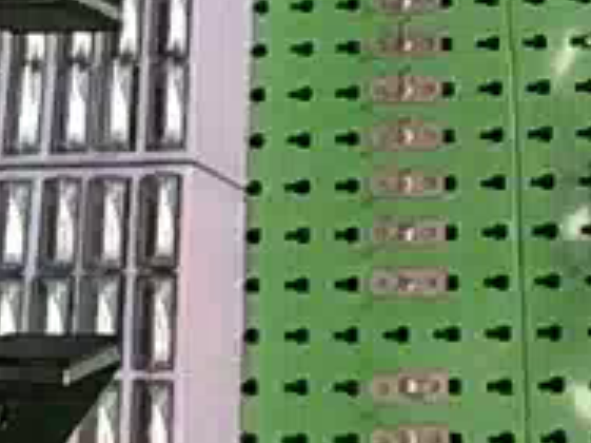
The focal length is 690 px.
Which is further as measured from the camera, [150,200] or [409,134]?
[409,134]

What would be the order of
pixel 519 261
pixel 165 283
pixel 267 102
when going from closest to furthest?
1. pixel 165 283
2. pixel 519 261
3. pixel 267 102

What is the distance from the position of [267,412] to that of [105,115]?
0.318 meters

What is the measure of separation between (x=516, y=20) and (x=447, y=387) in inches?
15.07

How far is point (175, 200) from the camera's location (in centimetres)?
56.6

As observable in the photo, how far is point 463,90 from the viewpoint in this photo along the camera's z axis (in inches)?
27.02

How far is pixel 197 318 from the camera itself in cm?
58.5

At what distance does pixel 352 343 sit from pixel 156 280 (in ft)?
0.759

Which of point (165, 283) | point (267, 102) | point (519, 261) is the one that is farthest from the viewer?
point (267, 102)

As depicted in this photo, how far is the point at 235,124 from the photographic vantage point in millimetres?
685

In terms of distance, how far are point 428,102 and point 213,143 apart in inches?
8.86

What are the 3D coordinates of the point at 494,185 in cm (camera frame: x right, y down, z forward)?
(20.6, -3.7, 68.4)

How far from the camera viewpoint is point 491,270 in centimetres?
65.9

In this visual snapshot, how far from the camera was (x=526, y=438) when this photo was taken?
0.633 meters

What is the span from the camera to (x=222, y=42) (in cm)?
65.3

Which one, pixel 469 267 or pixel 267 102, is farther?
pixel 267 102

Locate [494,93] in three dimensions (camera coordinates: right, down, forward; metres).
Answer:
(0.211, -0.136, 0.697)

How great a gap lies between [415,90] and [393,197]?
11.6 cm

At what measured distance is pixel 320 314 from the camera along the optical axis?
0.691 m

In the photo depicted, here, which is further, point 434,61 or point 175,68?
point 434,61

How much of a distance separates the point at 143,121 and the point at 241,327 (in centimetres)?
23.2

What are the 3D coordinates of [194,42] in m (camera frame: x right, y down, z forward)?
(-0.083, -0.150, 0.587)

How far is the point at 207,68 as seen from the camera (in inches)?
24.02
